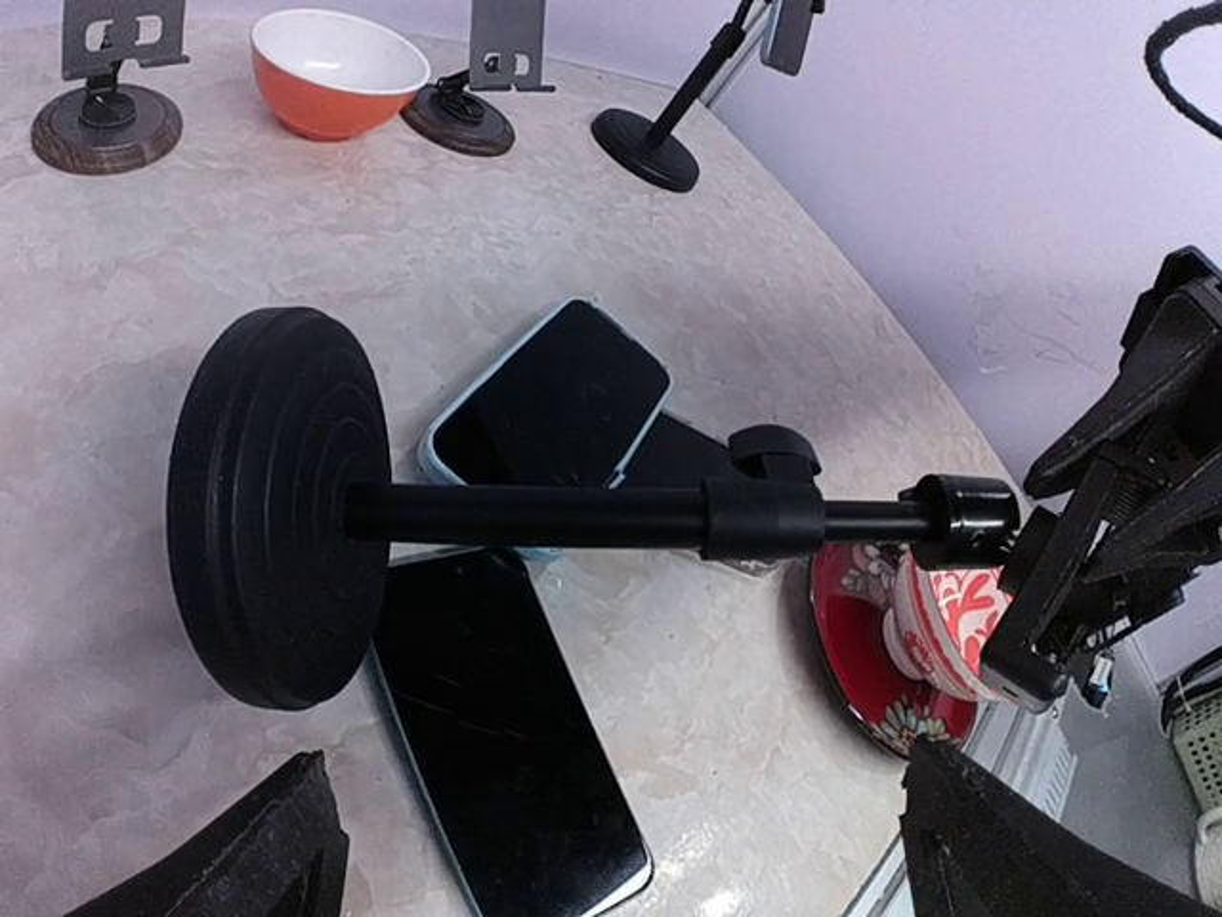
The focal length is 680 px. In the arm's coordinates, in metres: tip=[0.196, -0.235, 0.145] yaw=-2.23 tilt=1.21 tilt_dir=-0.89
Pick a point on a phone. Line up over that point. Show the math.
Phone: at (516, 774)
Spot straight below the gripper: (400, 855)
Error right in the picture ≈ 0.036 m
Error up in the picture ≈ 0.033 m
Picture right, in the arm's axes = (cos(yaw), sin(yaw)) = (cos(-2.23), sin(-2.23)) = (-0.612, -0.790)
Picture up, in the arm's axes = (-sin(yaw), cos(yaw)) = (0.790, -0.612)
Move = error right * picture right + error up * picture up = 0.036 * (-0.612, -0.790) + 0.033 * (0.790, -0.612) = (0.004, -0.049) m
Target = tip + move = (0.196, -0.235) + (0.004, -0.049) = (0.200, -0.284) m
Length of the move = sqrt(0.004^2 + (-0.049)^2) = 0.049 m
Lined up to begin with (within 0.02 m)? 0.049 >= 0.02, so no
